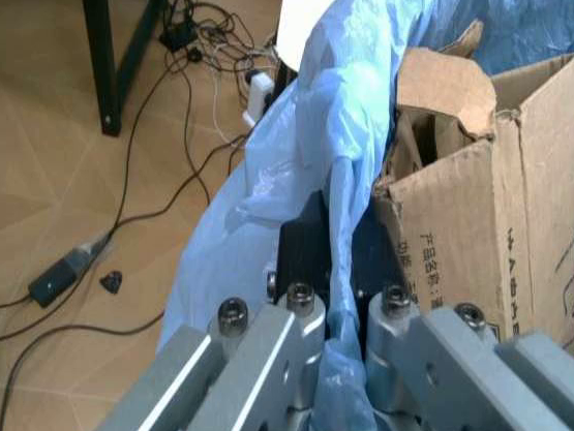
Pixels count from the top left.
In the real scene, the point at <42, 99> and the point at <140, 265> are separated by 63.6 cm, point to point.
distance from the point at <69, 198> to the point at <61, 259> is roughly 19.0 cm
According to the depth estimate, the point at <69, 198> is 104.7 cm from the camera.
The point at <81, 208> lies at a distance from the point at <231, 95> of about 68.9 cm.
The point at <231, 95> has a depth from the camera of 147.3 cm.
